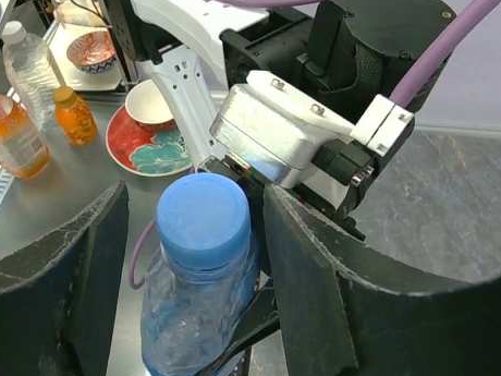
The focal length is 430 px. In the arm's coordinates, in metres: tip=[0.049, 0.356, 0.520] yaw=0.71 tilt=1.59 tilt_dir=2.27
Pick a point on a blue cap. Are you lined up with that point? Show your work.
Blue cap: at (204, 214)
Where the gripper would land if it went straight down: (196, 196)
Offset right in the image ~ 0.004 m
Offset up in the image ~ -0.010 m
Image right, in the arm's axes = (cos(yaw), sin(yaw)) = (cos(0.71), sin(0.71)) = (0.758, 0.652)
Image up, in the arm's axes = (-sin(yaw), cos(yaw)) = (-0.652, 0.758)
Move = offset right * image right + offset up * image up = 0.004 * (0.758, 0.652) + (-0.010) * (-0.652, 0.758) = (0.010, -0.005) m
Target = tip + move = (0.049, 0.356) + (0.010, -0.005) = (0.059, 0.351) m
Length of the move = sqrt(0.010**2 + (-0.005)**2) = 0.011 m
Lined up (within 0.02 m)? 0.011 < 0.02, so yes
